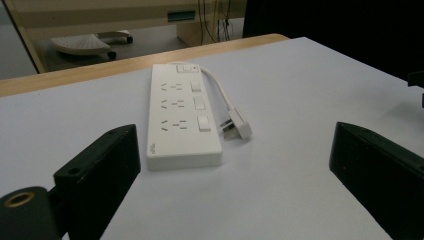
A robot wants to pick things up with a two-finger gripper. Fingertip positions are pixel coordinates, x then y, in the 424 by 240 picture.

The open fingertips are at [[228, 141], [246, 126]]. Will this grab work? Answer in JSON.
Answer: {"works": true}

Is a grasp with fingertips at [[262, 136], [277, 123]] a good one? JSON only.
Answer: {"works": false, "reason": "misses"}

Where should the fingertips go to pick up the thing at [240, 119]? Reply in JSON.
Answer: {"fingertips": [[228, 117], [245, 144]]}

